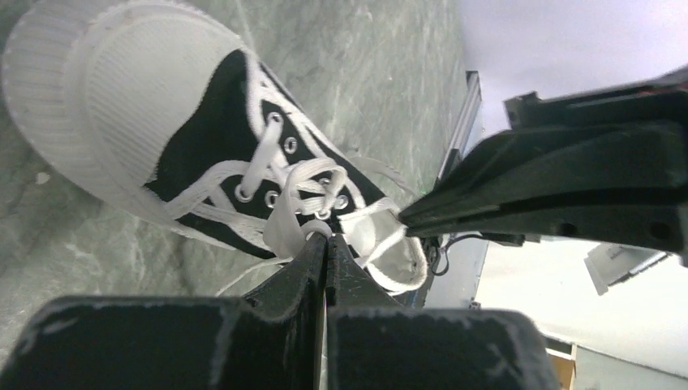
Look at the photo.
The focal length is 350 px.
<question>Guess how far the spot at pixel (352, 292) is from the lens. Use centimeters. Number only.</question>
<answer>8.4</answer>
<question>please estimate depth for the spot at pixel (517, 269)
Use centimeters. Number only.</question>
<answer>167.9</answer>
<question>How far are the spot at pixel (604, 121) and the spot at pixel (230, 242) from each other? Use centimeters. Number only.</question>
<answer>17.2</answer>
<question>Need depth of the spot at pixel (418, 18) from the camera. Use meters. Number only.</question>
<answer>0.407</answer>
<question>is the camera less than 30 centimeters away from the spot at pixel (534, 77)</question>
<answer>no</answer>
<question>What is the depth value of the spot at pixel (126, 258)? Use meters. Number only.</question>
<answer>0.161</answer>
